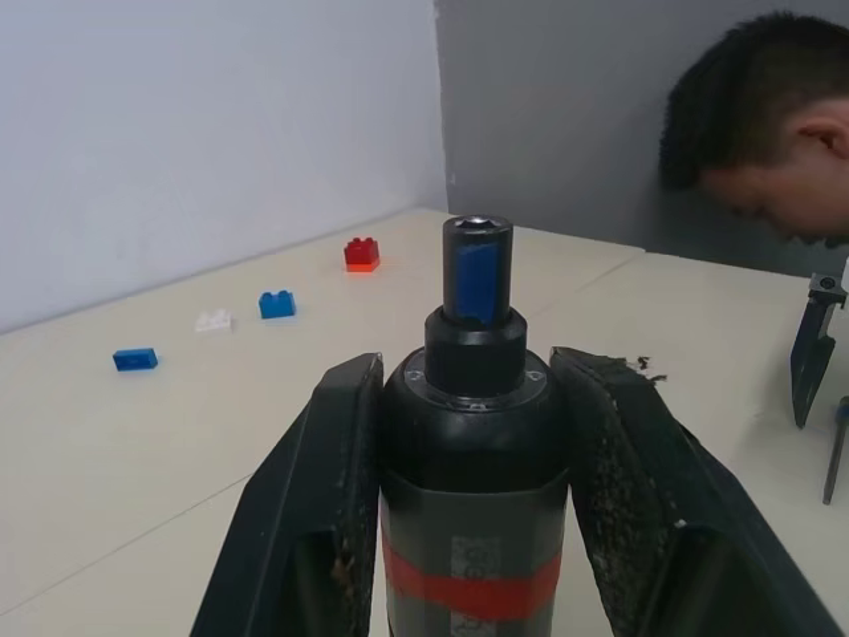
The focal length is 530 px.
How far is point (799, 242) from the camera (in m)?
0.556
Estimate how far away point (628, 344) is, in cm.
37.6
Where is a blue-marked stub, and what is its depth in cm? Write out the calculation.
Pixel: (475, 271)
Edge pixels: (473, 318), (477, 245)
Span in the image = √((477 - 473)² + (318 - 245)²) = 73 px
Real span ≈ 1.1 cm
Depth = focal length × real span / span in the image = 530 × 1.1 / 73 = 8.0 cm
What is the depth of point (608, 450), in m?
0.070
